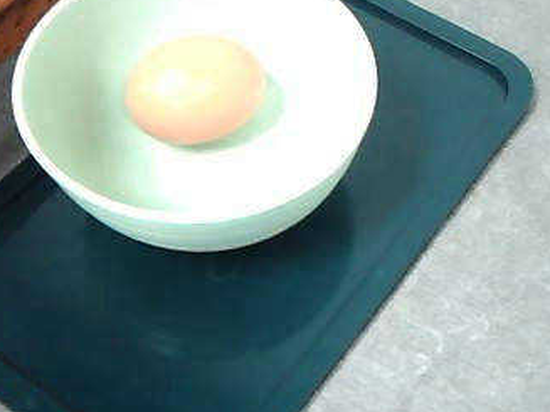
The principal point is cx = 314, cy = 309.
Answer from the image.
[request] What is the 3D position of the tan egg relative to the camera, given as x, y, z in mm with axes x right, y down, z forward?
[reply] (-48, -88, 307)
